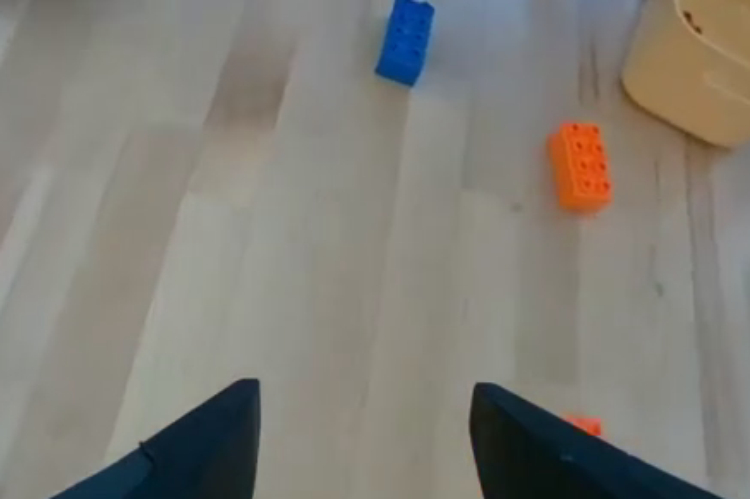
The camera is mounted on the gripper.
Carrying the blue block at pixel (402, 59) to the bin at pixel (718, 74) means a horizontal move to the right in the frame.
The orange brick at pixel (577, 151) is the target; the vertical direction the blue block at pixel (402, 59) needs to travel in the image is down.
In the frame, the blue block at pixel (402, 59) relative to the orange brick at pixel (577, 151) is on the left.
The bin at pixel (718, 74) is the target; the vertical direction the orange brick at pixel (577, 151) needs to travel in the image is up.
